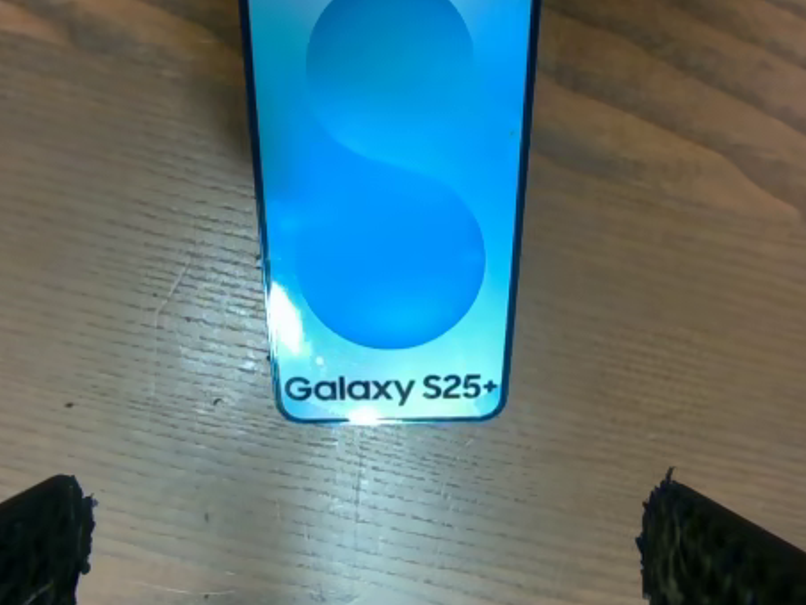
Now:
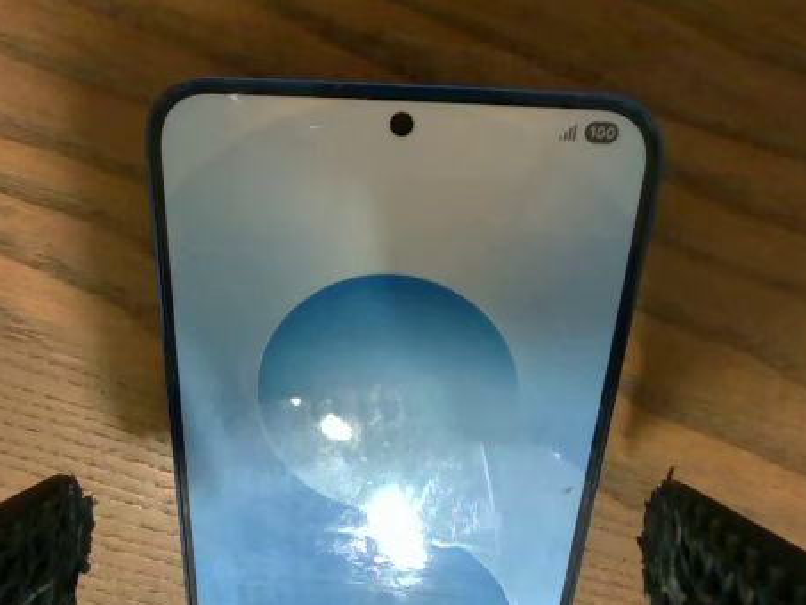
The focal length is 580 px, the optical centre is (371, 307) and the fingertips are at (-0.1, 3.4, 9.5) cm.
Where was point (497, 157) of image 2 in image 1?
out of view
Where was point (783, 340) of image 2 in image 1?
[645, 26]
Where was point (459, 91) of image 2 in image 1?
out of view
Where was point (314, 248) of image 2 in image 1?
out of view
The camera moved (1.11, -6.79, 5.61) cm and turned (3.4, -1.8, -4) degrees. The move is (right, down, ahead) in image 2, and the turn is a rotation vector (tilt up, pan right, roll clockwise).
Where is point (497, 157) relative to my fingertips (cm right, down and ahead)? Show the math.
Match in image 1: out of view, so can't triangulate
Depth ≈ 8.6 cm
Right of the camera = (x − centre x) × depth / focal length = (497 − 371) × 8.6 / 580 = 1.9 cm
Down from the camera = (y − centre y) × depth / focal length = (157 − 307) × 8.6 / 580 = -2.2 cm
From the fingertips = (right, down, depth) − fingertips = (1.9, -2.2, 8.6) − (-0.1, 3.4, 9.5) = (2.0, -5.6, -0.9) cm
Between the fingers? no
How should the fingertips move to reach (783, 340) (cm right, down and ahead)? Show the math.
Match in image 1: (645, 26)
Lens distortion: small
Corrected for the turn = (645, 26) rotated by (-3.4, 1.8, 4) degrees = (678, 83)
Shift in y = 83 − 340 = -257 px
Pixels from centre = 83 − 307 = -224 px
Depth = (focal length × move down − pixels from centre × move ahead) / shift = (580 × (-6.79) − (-224) × 5.61) / (-257) = (-3938.2 − (-1256.64)) / (-257) = -2681.56 / (-257) = 10.4 cm
Right of the camera = (x − centre x) × depth / focal length = (783 − 371) × 10.4 / 580 = 7.4 cm
Down from the camera = (y − centre y) × depth / focal length = (340 − 307) × 10.4 / 580 = 0.6 cm
From the fingertips = (right, down, depth) − fingertips = (7.4, 0.6, 10.4) − (-0.1, 3.4, 9.5) = (7.5, -2.8, 0.9) cm
Between the fingers? no
